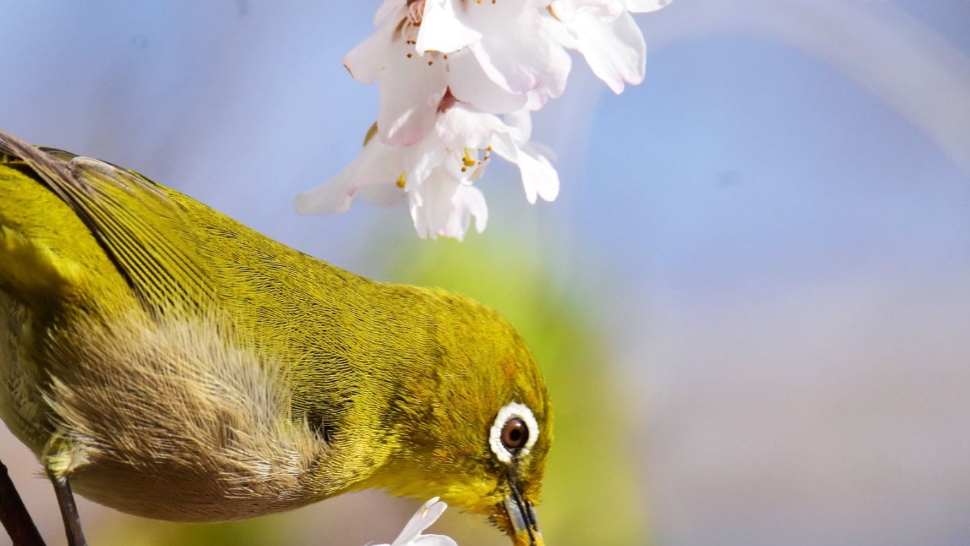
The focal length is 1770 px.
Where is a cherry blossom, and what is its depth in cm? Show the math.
Position in the image: (438, 173)
Edges: (296, 201), (541, 151)
Size in the image = √((541 − 296)² + (201 − 151)²) = 250 px
Actual size ≈ 3.2 cm
Distance from the camera = focal length × actual size / size in the image = 1770 × 3.2 / 250 = 22.7 cm
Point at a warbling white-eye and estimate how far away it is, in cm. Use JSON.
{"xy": [222, 359], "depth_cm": 24.5}
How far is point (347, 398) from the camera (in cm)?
25.7
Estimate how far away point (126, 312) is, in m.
0.24
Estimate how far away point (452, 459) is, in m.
0.27
